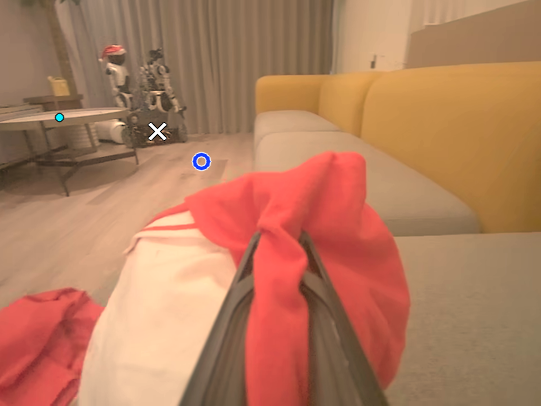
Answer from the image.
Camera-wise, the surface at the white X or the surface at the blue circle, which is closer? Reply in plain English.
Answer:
Closer: the surface at the blue circle
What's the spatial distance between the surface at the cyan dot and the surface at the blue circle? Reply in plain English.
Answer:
My estimate is 1.01m.
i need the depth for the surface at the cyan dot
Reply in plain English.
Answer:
1.66m from the camera.
